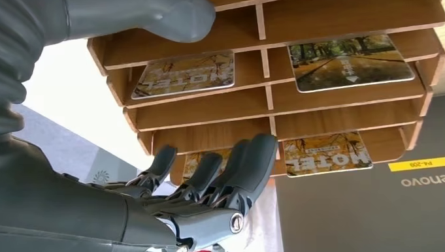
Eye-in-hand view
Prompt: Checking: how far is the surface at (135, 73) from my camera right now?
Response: 20.0cm.

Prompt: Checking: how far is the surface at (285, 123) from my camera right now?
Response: 21.3cm.

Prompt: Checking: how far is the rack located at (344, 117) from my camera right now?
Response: 20.6cm.

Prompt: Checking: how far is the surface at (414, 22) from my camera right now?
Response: 15.5cm.

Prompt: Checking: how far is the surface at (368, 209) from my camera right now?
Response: 32.3cm.

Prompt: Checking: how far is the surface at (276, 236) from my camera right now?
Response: 61.2cm.

